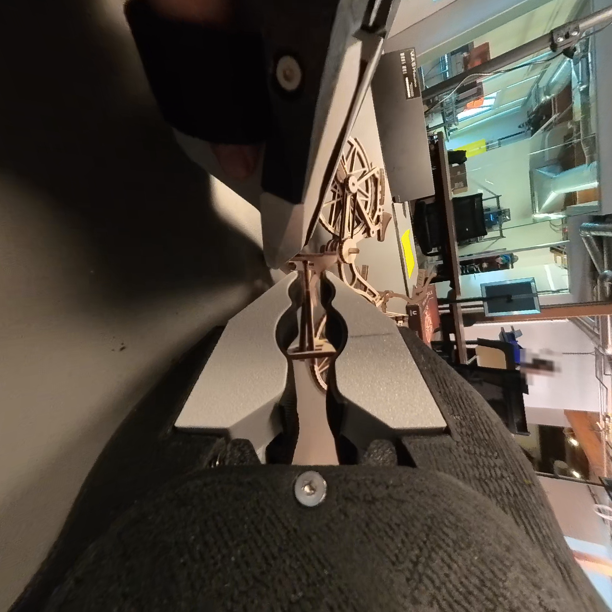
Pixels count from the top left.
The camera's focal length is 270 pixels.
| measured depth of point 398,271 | 431mm |
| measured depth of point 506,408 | 1786mm |
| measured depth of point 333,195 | 178mm |
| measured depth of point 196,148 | 100mm |
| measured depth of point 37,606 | 43mm |
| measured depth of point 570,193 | 4492mm |
